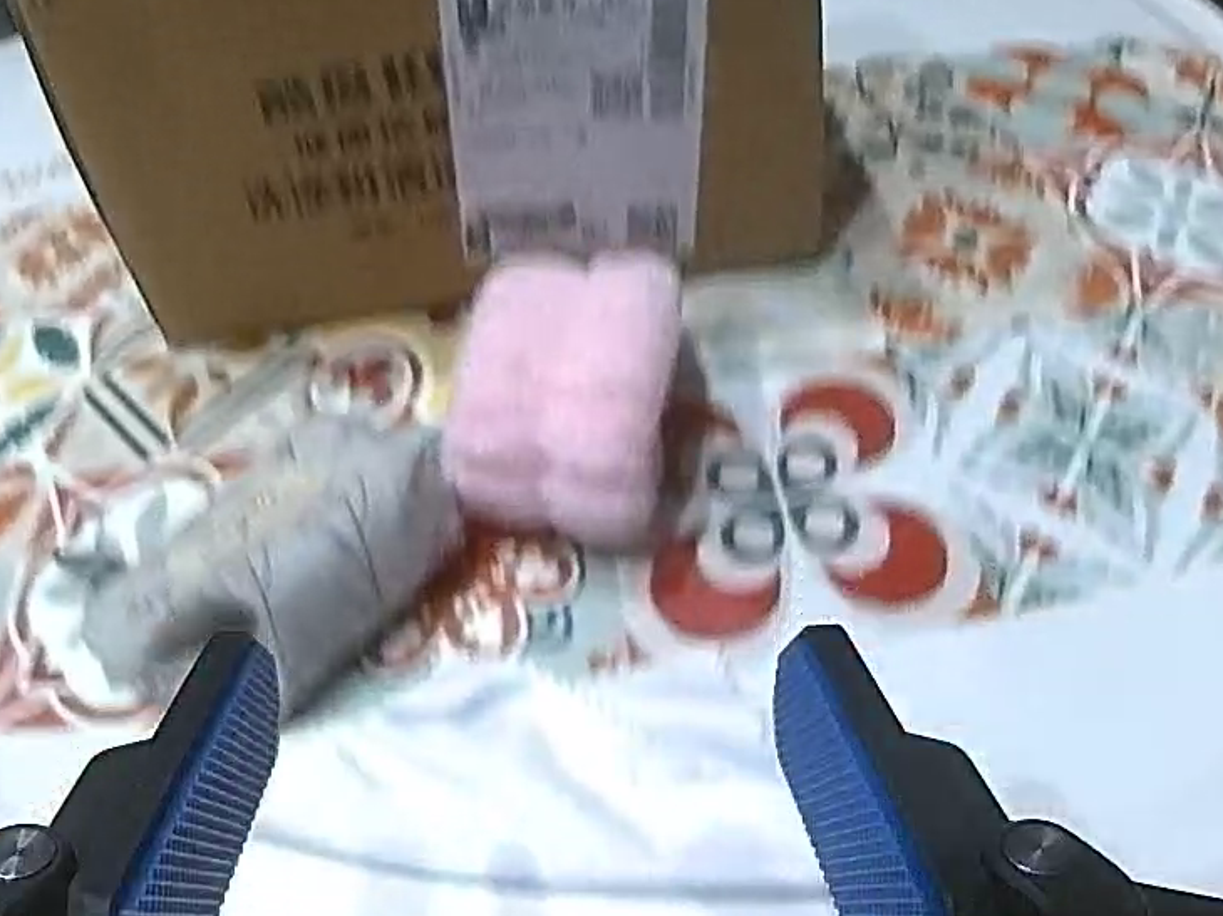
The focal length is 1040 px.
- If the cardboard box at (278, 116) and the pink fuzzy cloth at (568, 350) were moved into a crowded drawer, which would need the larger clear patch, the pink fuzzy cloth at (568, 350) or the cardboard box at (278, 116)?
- the cardboard box
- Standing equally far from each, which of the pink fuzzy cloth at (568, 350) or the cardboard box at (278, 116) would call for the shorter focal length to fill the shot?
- the cardboard box
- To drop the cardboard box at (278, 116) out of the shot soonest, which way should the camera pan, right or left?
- right
